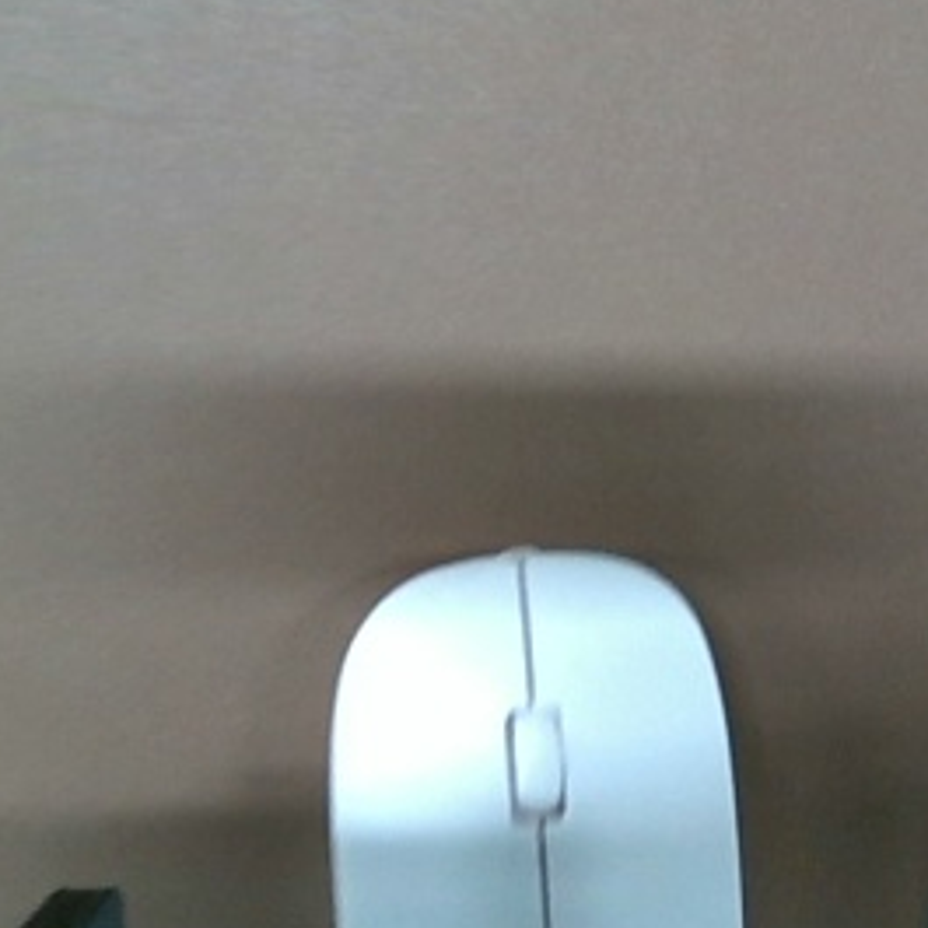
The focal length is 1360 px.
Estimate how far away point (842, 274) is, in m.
0.20
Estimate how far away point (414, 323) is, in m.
0.20
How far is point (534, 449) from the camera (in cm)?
20.2
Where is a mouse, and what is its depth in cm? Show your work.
Location: (534, 884)
Edge pixels: (334, 903), (743, 888)
Size in pixels = √((743 − 334)² + (903 − 888)²) = 409 px
Physical size ≈ 5.7 cm
Distance from the camera = focal length × physical size / size in pixels = 1360 × 5.7 / 409 = 19.0 cm
